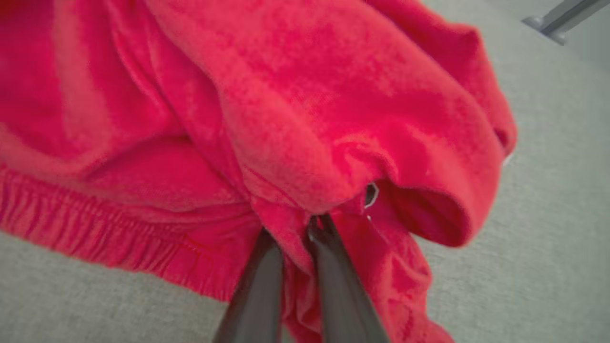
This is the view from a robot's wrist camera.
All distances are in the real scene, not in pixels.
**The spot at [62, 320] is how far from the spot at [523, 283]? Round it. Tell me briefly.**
About 23 centimeters apart.

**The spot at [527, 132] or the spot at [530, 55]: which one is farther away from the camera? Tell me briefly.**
The spot at [530, 55].

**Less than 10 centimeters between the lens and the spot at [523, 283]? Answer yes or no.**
no

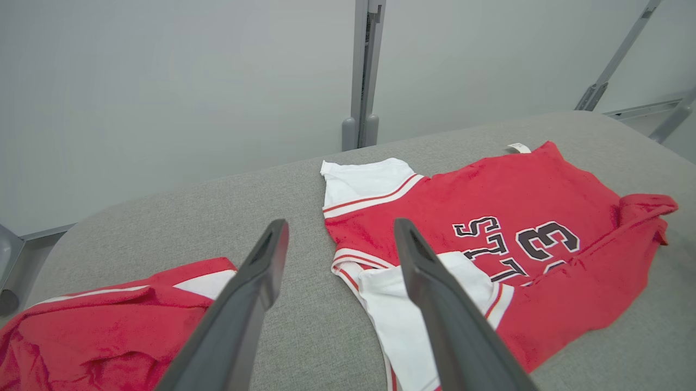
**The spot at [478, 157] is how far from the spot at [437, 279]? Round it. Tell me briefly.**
About 41 centimeters apart.

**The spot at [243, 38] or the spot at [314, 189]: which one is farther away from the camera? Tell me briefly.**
The spot at [243, 38].

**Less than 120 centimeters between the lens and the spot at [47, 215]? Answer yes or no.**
yes

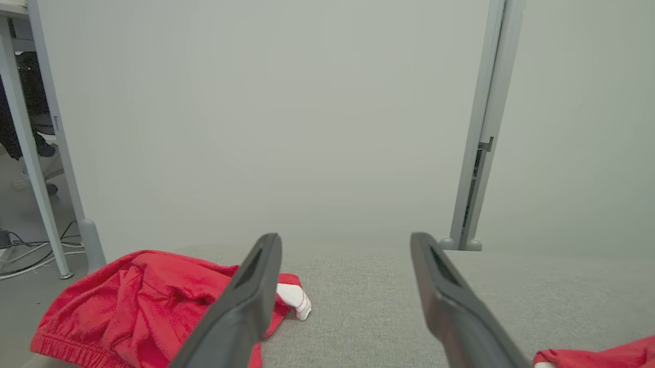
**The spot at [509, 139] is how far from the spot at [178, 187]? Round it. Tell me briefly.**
About 81 centimeters apart.

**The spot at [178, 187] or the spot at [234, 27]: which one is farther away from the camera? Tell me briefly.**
The spot at [178, 187].

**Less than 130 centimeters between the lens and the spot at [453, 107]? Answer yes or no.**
yes

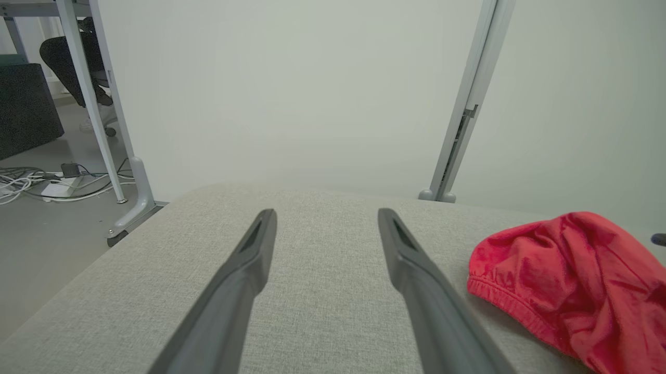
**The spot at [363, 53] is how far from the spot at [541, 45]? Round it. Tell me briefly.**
About 42 centimeters apart.

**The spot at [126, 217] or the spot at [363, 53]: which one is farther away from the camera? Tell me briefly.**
The spot at [126, 217].

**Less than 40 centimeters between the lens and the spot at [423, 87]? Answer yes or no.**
no

